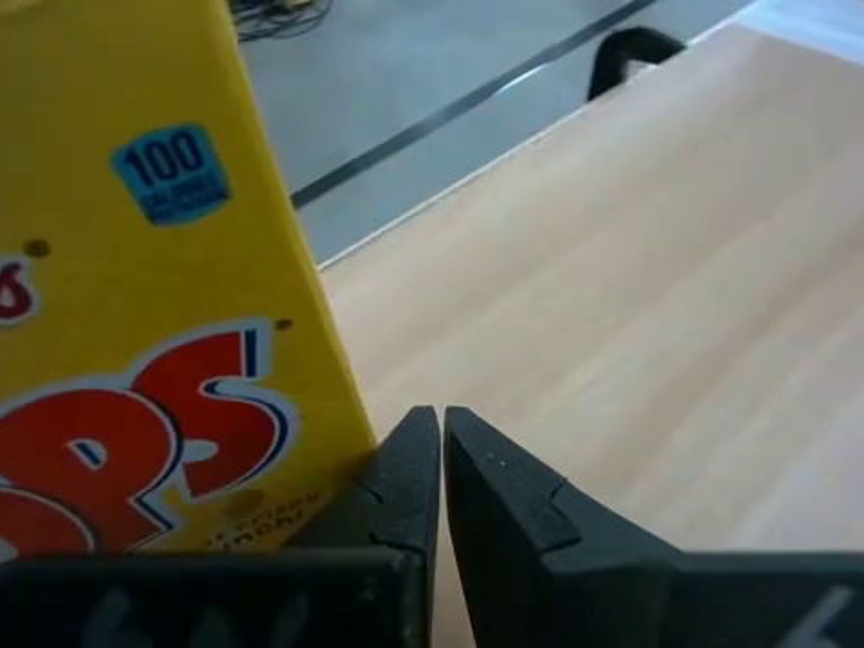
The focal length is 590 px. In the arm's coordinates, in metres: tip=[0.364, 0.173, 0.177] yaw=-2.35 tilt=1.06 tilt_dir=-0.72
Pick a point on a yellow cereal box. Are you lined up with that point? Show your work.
Yellow cereal box: pixel (80, 387)
Spot straight below the gripper: (446, 498)
Error right in the picture ≈ -0.043 m
Error up in the picture ≈ -0.017 m (as if seen from straight overhead; perspective puts the point's pixel above the landing spot)
Picture right, in the arm's axes = (cos(yaw), sin(yaw)) = (cos(-2.35), sin(-2.35)) = (-0.703, -0.711)
Picture up, in the arm's axes = (-sin(yaw), cos(yaw)) = (0.711, -0.703)
Move = error right * picture right + error up * picture up = -0.043 * (-0.703, -0.711) + (-0.017) * (0.711, -0.703) = (0.018, 0.043) m
New position = tip + move = (0.364, 0.173) + (0.018, 0.043) = (0.382, 0.216) m
Distance to move = sqrt(0.018^2 + 0.043^2) = 0.047 m
Lined up (within 0.02 m)? 0.047 >= 0.02, so no
